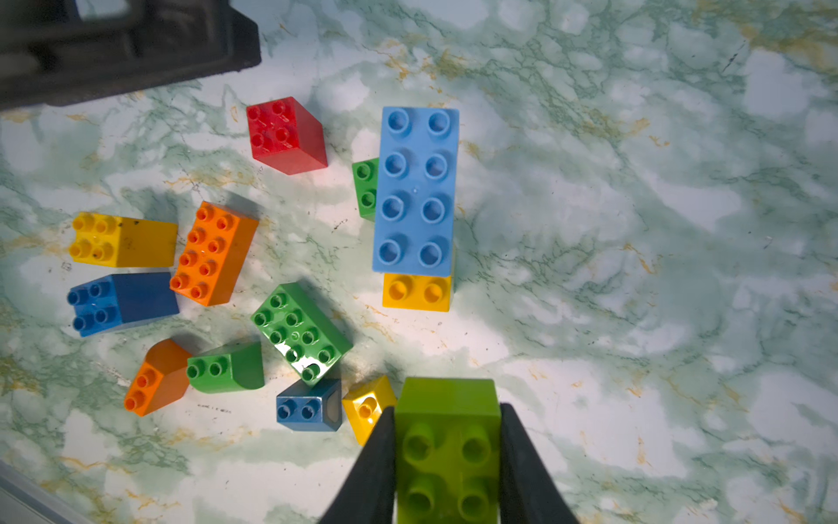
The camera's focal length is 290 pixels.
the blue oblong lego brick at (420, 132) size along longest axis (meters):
0.063
